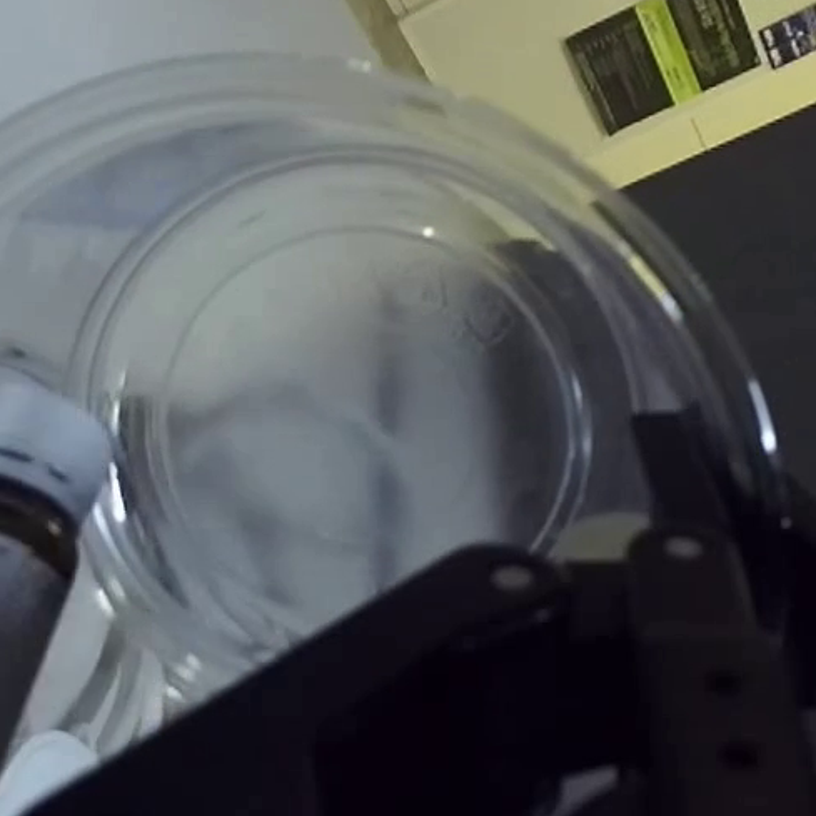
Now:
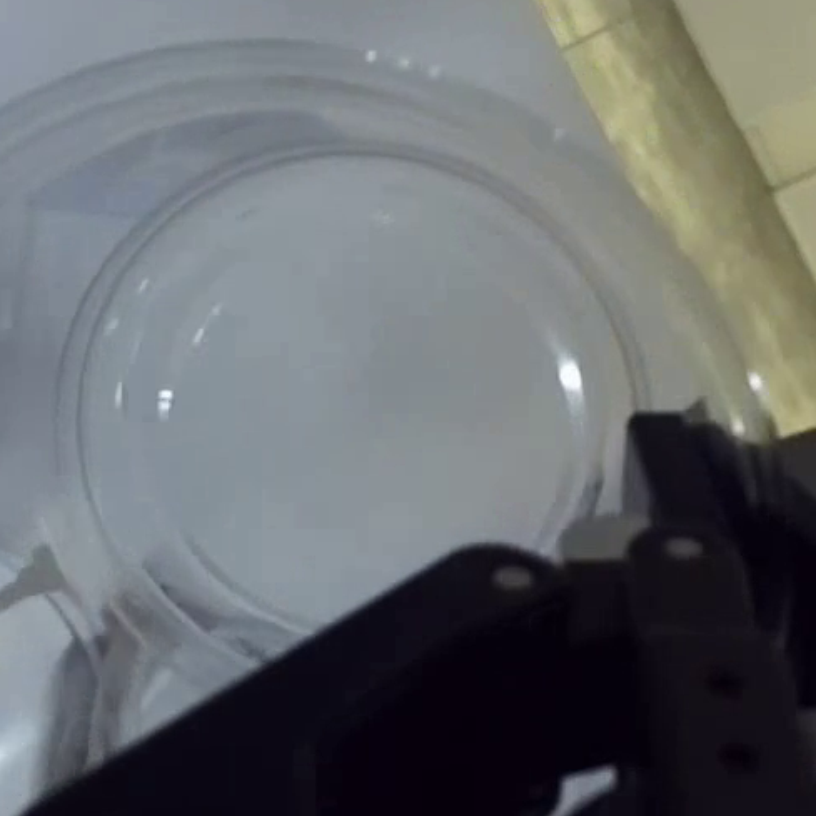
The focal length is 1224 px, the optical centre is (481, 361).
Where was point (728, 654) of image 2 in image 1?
on the gripper
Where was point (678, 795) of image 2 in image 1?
on the gripper
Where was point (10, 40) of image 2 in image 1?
out of view
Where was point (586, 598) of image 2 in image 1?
on the gripper
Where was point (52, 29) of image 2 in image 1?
out of view
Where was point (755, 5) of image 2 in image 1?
out of view
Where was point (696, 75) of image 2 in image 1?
out of view
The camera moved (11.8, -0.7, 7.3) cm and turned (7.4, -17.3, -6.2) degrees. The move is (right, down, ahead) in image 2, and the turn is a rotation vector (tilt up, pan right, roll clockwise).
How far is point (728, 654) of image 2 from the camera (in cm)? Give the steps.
Match in image 1: it moves with the camera, so can't triangulate
Estimated depth ~ 10.1 cm
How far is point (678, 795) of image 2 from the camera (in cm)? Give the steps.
Match in image 1: it moves with the camera, so can't triangulate
Estimated depth ~ 8.3 cm
